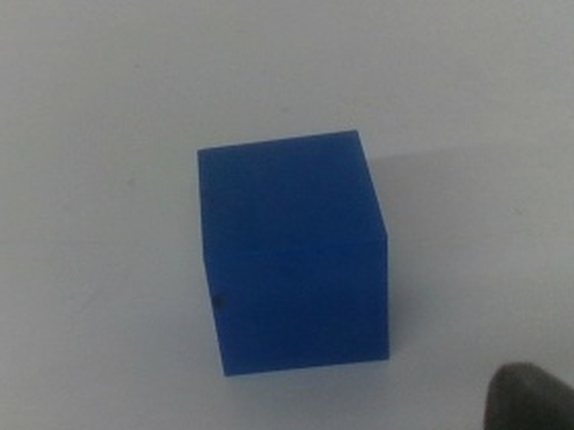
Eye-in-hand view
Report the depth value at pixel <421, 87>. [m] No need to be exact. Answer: approx. 0.38 m
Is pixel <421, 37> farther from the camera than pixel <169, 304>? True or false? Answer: true
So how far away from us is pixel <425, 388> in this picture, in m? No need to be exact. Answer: approx. 0.26 m
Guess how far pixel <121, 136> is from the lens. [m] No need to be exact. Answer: approx. 0.37 m
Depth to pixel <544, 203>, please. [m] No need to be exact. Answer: approx. 0.32 m
